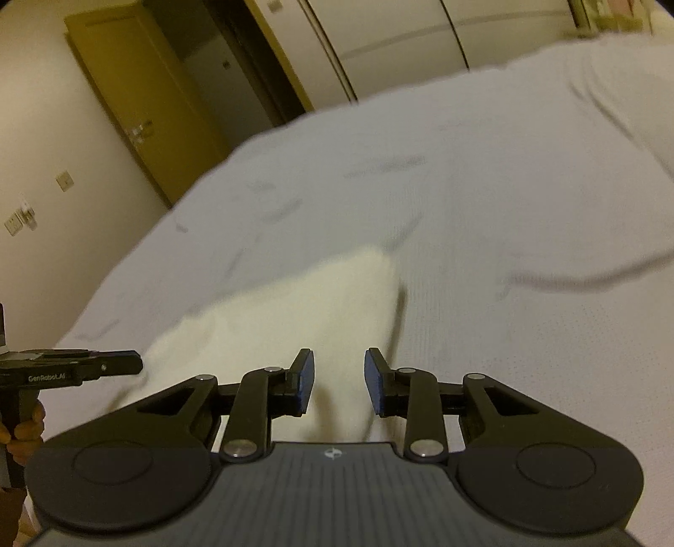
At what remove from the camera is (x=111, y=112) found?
1152 mm

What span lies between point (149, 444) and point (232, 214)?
522mm

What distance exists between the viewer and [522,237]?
0.758ft

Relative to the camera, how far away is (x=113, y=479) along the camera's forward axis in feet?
0.127

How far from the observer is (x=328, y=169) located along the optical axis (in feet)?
1.647

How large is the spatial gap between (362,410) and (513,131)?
0.443 meters

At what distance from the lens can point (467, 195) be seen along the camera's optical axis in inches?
12.02

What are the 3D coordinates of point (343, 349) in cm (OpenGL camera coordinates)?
(0.5, -3.5, -17.8)

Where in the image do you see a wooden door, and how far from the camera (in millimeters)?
(139, 97), 1243 millimeters

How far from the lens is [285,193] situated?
1.618 feet

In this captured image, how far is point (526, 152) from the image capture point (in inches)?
12.27

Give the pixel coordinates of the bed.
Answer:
[463,189]

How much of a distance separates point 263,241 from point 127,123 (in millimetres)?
1534

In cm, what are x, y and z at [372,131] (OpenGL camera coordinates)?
(7.7, 32.6, -57.2)

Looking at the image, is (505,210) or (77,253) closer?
(505,210)

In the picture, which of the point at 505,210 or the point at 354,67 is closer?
the point at 505,210

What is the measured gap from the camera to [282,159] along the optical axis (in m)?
0.642

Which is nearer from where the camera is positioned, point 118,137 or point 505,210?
point 505,210

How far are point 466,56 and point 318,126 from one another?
120.4 centimetres
